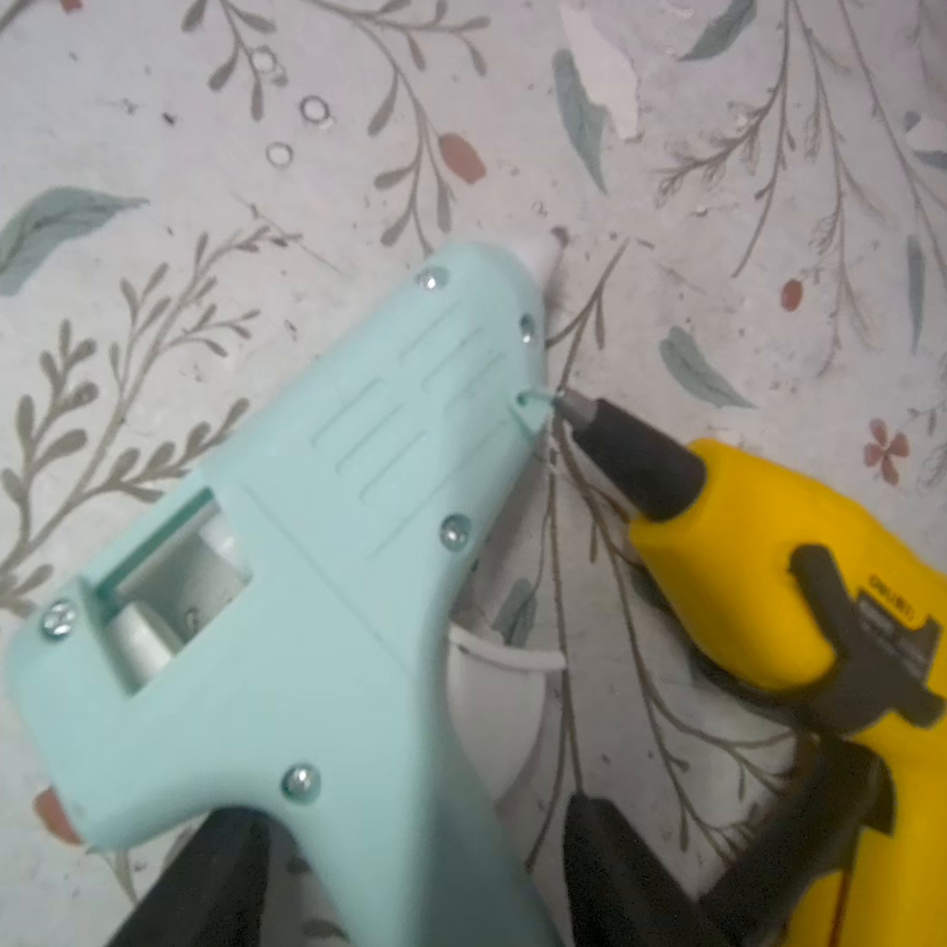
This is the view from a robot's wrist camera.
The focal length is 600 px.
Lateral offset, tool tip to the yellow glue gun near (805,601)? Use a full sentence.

Lining my fingers up with the yellow glue gun near (805,601) takes a sideways move of 6.2 cm to the right.

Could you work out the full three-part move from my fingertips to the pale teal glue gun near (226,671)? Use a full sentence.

The fingertips will meet the pale teal glue gun near (226,671) after a gripper-frame move of 2.6 cm to the left, 3.1 cm up and 0.0 cm forward.

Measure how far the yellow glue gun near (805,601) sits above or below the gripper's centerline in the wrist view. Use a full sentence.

In the eye-in-hand camera, the up/down gap between the gripper's aim and the yellow glue gun near (805,601) is 3.1 cm up.

